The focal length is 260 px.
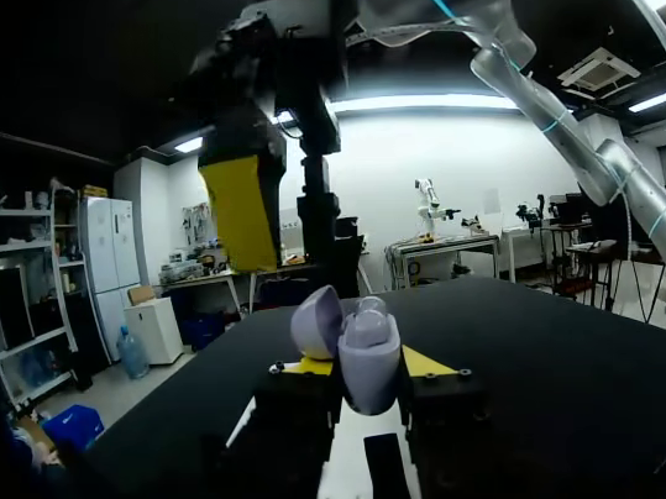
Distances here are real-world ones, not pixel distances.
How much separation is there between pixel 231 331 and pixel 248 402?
12.86 inches

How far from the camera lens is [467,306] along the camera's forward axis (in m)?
0.448

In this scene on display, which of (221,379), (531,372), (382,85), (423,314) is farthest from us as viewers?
(382,85)

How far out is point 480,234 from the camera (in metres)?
2.221

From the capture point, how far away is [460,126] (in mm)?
2959

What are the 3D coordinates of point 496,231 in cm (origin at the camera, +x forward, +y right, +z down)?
(242.4, 175.4, -20.0)

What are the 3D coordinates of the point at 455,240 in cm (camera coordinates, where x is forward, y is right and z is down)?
(221.0, 111.9, -8.7)

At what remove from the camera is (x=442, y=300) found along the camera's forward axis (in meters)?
0.522

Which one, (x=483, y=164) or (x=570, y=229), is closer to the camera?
(x=570, y=229)

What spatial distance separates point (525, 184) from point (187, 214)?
4.870 metres

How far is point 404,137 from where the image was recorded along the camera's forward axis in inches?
120.08

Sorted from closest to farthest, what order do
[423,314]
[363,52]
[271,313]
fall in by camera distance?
[423,314]
[271,313]
[363,52]

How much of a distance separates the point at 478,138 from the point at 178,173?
442.7 cm

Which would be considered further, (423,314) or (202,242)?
(202,242)

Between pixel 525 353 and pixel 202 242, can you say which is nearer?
pixel 525 353

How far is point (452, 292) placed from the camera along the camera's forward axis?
571 mm

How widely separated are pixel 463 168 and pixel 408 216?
40.10 inches

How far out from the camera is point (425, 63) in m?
2.534

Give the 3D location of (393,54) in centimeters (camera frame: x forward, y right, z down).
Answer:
(247.0, 63.1, -238.6)

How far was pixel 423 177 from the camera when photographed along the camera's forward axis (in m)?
3.029

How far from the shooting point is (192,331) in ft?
8.016

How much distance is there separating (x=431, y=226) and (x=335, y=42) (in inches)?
107.43

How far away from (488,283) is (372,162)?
9.181 ft
